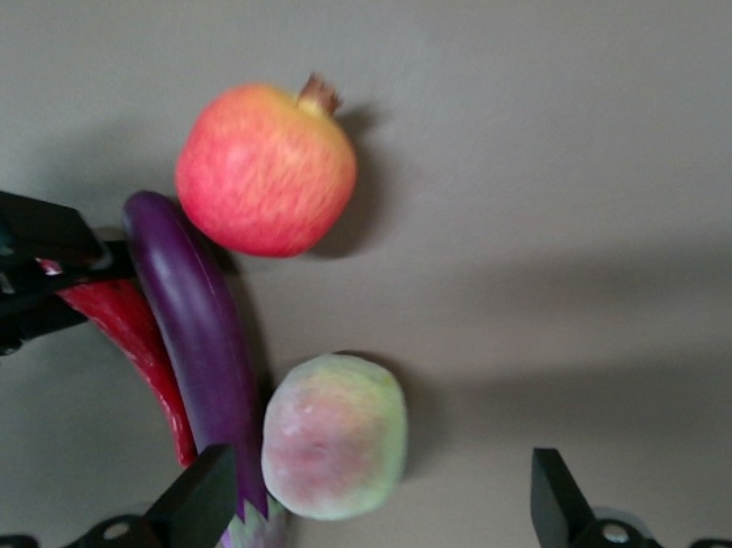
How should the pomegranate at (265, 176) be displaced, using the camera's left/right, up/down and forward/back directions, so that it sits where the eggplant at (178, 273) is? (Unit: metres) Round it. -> left 0.06 / down 0.04 / forward 0.05
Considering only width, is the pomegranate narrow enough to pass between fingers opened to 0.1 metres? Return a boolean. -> true
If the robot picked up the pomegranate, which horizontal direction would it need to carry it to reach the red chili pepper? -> left
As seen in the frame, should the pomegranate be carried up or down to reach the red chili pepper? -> down
